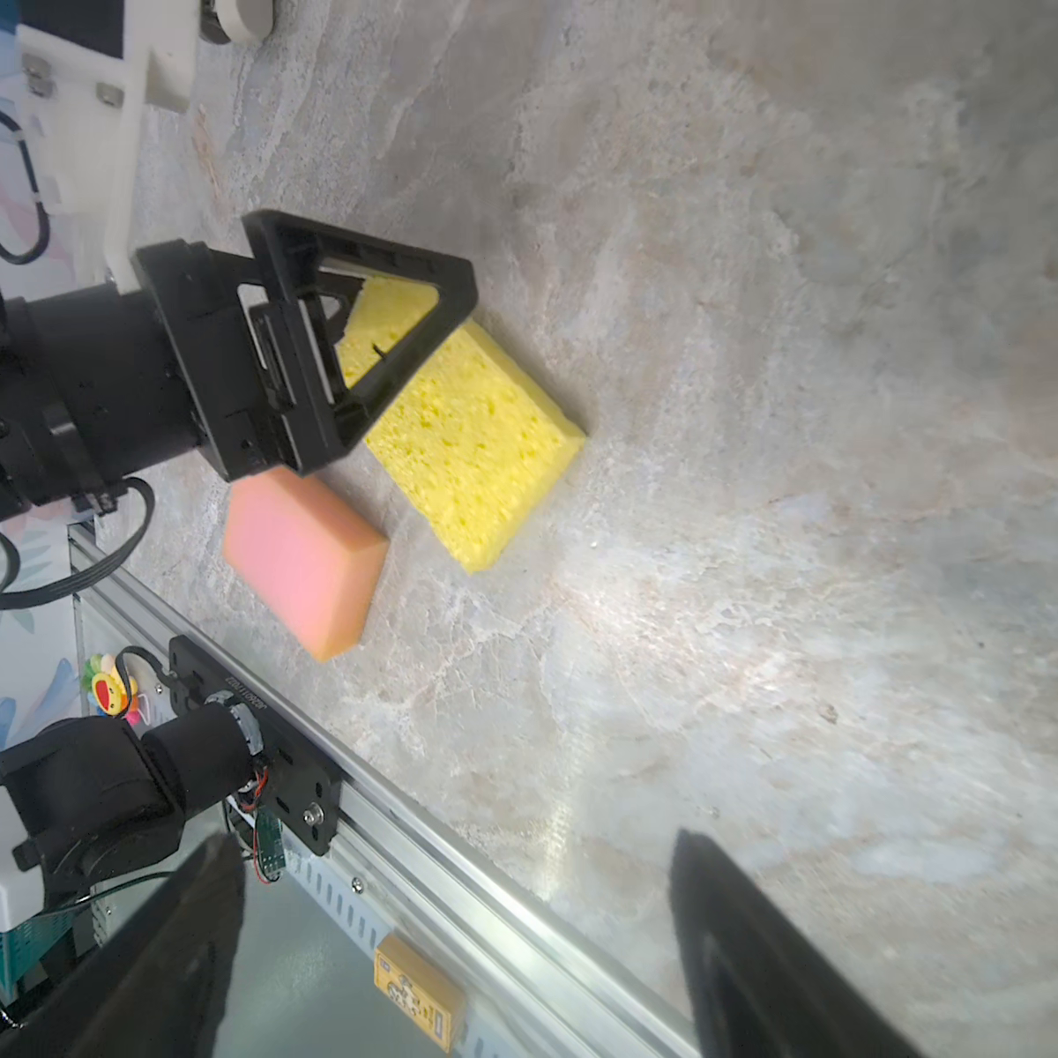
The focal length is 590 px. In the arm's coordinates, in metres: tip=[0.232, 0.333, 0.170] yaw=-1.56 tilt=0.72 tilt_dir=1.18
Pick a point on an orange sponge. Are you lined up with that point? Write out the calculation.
Orange sponge: at (303, 548)
Spot straight below the gripper: (721, 605)
Error right in the image ≈ -0.200 m
Error up in the image ≈ -0.004 m
Image right, in the arm's axes = (cos(yaw), sin(yaw)) = (cos(-1.56), sin(-1.56)) = (0.011, -1.000)
Image up, in the arm's axes = (-sin(yaw), cos(yaw)) = (1.000, 0.011)
Move = error right · image right + error up · image up = -0.200 · (0.011, -1.000) + (-0.004) · (1.000, 0.011) = (-0.006, 0.200) m
Goal = tip + move = (0.232, 0.333) + (-0.006, 0.200) = (0.226, 0.533) m
Length of the move = √((-0.006)² + 0.200²) = 0.200 m
Lined up (within 0.02 m)? 0.200 ≥ 0.02, so no
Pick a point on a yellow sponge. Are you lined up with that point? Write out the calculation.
Yellow sponge: at (474, 443)
Spot straight below the gripper: (721, 605)
Error right in the image ≈ -0.097 m
Error up in the image ≈ 0.051 m
Image right, in the arm's axes = (cos(yaw), sin(yaw)) = (cos(-1.56), sin(-1.56)) = (0.011, -1.000)
Image up, in the arm's axes = (-sin(yaw), cos(yaw)) = (1.000, 0.011)
Move = error right · image right + error up · image up = -0.097 · (0.011, -1.000) + 0.051 · (1.000, 0.011) = (0.050, 0.098) m
Goal = tip + move = (0.232, 0.333) + (0.050, 0.098) = (0.282, 0.431) m
Length of the move = √(0.050² + 0.098²) = 0.110 m
Lined up (within 0.02 m)? 0.110 ≥ 0.02, so no
